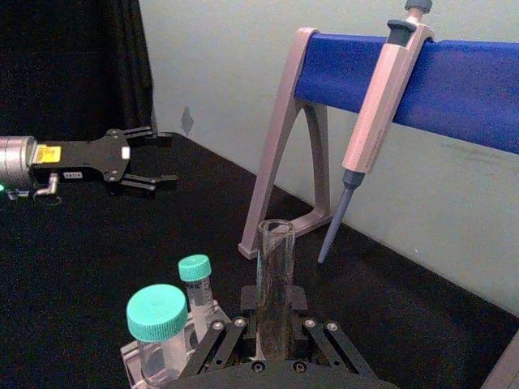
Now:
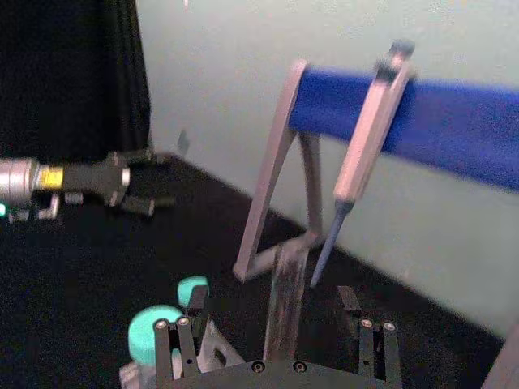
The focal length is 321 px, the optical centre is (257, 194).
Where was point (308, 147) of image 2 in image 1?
[315, 118]
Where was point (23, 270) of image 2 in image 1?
[27, 249]
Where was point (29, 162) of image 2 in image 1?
[25, 139]
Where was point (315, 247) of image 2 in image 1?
[322, 223]
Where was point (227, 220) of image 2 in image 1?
[232, 198]
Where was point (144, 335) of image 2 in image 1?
[145, 313]
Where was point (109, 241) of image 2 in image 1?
[113, 219]
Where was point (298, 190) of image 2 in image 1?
[304, 165]
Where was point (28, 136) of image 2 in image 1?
[30, 116]
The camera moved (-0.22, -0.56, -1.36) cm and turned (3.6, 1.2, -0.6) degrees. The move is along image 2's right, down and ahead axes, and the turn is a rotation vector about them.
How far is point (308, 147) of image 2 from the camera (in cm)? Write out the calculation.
Match in image 1: (315, 118)
Lens distortion: small
With the camera's turn undone = (315, 118) rotated by (-3.6, -1.2, 0.6) degrees = (308, 140)
Shift in y = 140 − 147 = -7 px, too small to triangulate
Depth by eye ≈ 41.7 cm
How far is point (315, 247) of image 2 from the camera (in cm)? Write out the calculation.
Match in image 1: (322, 223)
Lens distortion: small
With the camera's turn undone = (322, 223) rotated by (-3.6, -1.2, 0.6) degrees = (315, 244)
Shift in y = 244 − 247 = -3 px, too small to triangulate
Depth by eye ≈ 50.4 cm
